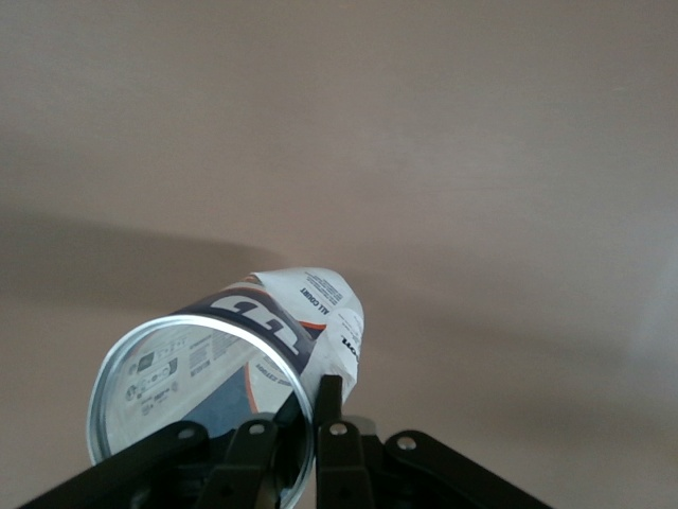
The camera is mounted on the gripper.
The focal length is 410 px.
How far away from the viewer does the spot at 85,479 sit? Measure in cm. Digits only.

9.5

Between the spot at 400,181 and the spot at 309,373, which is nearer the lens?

spot at 309,373

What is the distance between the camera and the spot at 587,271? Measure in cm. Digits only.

49.5

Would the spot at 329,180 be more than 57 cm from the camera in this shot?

Nope.

